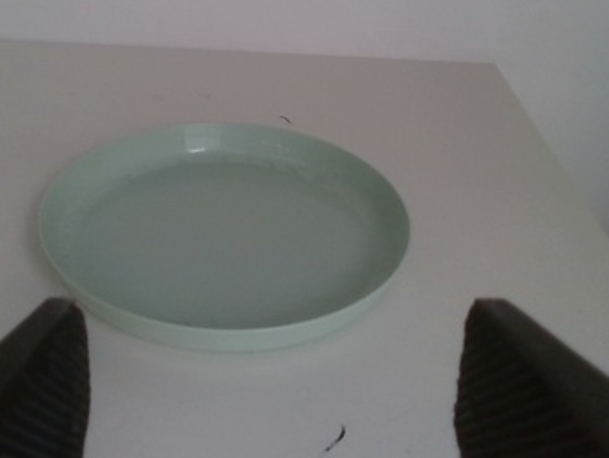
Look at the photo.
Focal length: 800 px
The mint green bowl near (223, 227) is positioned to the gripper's left.
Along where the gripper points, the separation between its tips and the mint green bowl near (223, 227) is 28.5 centimeters.
